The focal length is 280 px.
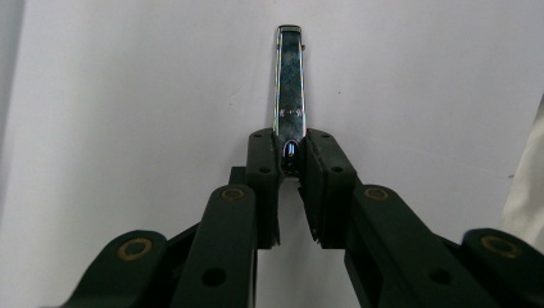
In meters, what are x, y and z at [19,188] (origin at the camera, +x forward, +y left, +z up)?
(0.108, 0.099, -0.013)

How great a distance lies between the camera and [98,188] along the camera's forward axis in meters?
0.11

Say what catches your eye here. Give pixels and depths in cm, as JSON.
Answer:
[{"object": "metal clip", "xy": [290, 80], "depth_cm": 9.6}]

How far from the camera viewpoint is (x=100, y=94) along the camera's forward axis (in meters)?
0.10

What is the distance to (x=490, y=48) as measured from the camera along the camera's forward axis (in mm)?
108

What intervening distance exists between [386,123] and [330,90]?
0.086 feet

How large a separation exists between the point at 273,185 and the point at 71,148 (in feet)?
0.28

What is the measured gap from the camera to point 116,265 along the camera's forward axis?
51mm

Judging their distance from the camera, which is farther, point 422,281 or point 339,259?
point 339,259

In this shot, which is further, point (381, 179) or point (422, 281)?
point (381, 179)

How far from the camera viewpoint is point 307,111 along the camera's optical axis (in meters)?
0.11

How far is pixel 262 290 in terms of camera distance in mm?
117

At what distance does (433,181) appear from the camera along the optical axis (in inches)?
4.49

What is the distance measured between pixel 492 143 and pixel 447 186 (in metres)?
0.03

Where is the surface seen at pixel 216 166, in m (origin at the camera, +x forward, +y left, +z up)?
(0.110, 0.022, -0.005)

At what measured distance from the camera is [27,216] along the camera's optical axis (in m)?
0.11

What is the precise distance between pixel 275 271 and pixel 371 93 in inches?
3.24
